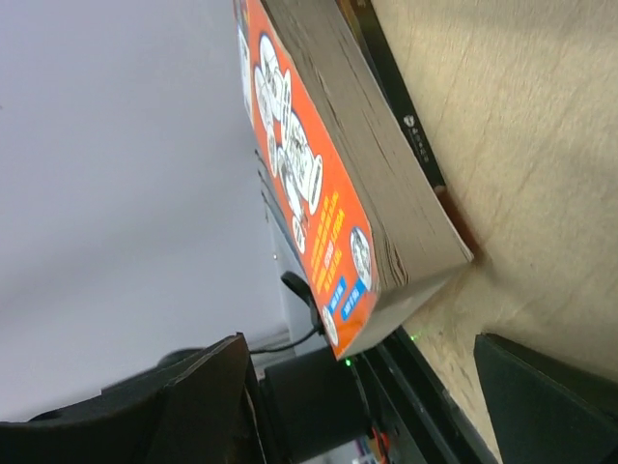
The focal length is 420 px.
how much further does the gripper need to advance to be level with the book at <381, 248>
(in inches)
0.4 inches
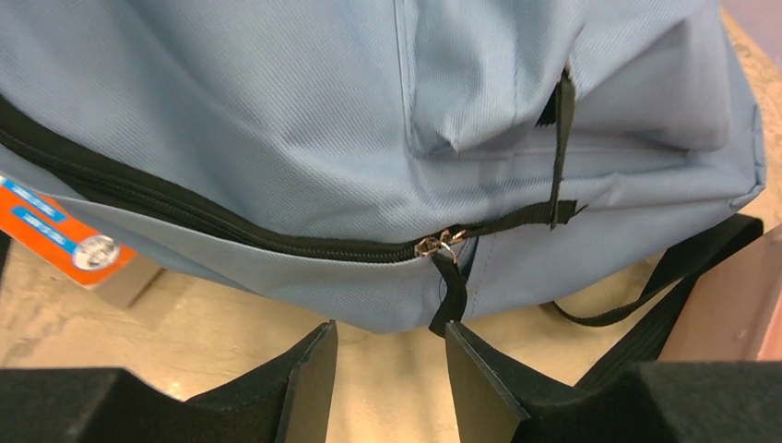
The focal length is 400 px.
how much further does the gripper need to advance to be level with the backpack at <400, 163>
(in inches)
1.4 inches
